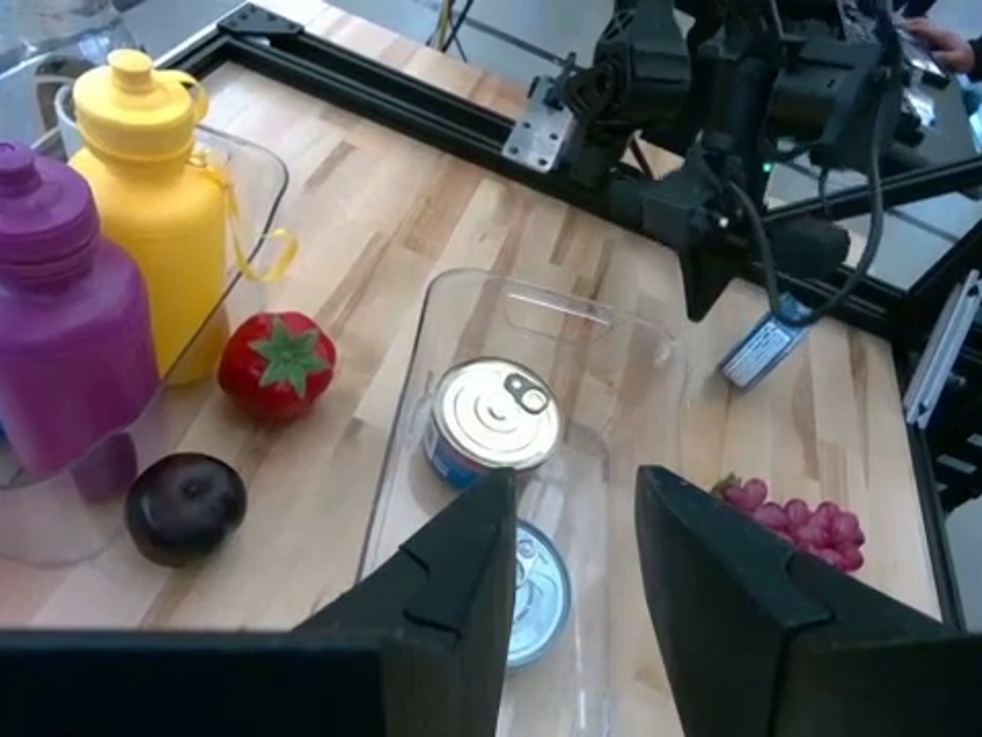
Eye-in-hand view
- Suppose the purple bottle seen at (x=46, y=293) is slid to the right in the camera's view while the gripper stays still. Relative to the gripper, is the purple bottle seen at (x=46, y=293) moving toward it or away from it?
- toward it
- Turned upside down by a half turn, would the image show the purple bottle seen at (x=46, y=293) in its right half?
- yes
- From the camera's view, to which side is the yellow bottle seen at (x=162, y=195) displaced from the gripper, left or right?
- left
